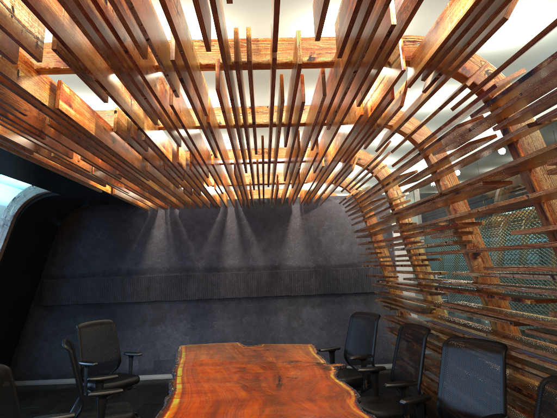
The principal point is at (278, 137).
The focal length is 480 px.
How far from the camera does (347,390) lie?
393cm

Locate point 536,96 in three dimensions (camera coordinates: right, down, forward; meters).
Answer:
(1.41, -0.22, 2.60)

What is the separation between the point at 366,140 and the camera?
4425 millimetres

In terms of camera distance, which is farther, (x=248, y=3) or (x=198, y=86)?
(x=248, y=3)

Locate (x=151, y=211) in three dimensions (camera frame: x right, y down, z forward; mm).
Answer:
(-2407, 1413, 9040)

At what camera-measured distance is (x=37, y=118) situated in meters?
3.65

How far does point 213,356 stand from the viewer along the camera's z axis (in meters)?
5.69

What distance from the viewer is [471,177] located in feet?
20.4

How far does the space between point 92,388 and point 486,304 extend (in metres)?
4.48

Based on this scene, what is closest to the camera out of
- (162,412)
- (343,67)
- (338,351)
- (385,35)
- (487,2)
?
(487,2)

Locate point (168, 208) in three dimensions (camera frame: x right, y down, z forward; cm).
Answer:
(-209, 135, 906)

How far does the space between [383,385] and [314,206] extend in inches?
127

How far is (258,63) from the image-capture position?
3.07 metres

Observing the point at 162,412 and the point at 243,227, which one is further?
the point at 243,227

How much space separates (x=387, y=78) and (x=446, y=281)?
7.67 feet

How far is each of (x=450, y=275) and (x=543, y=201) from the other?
4587 millimetres

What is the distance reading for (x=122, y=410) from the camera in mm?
4464

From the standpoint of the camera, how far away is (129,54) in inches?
96.9

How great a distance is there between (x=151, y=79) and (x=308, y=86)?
218 cm

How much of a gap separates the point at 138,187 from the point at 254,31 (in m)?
3.96

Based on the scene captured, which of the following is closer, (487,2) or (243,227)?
(487,2)

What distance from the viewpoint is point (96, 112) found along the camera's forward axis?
395cm

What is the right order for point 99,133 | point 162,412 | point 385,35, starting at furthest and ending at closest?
point 99,133
point 162,412
point 385,35
